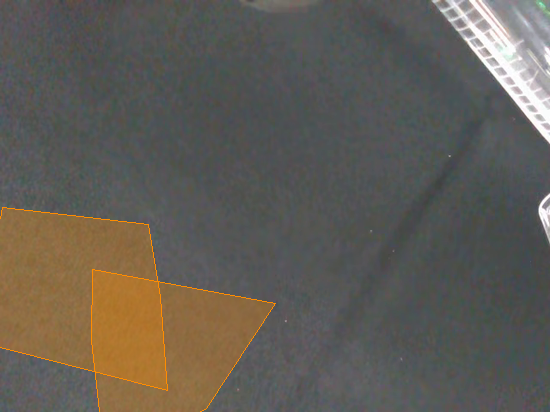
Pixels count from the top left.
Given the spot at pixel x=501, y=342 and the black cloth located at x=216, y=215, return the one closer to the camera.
black cloth located at x=216, y=215

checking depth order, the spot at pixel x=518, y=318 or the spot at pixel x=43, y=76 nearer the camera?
spot at pixel x=43, y=76

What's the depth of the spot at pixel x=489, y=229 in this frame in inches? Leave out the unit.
11.9

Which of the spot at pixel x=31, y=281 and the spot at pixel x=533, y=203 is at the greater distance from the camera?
spot at pixel x=533, y=203

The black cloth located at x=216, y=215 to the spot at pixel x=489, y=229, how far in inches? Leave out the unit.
6.1

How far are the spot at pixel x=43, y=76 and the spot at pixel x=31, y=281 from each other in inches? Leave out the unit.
3.8

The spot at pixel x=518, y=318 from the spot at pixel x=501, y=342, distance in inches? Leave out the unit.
0.7

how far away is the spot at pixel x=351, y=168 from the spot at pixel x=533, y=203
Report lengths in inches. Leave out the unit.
4.4

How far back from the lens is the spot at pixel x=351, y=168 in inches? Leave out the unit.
11.1

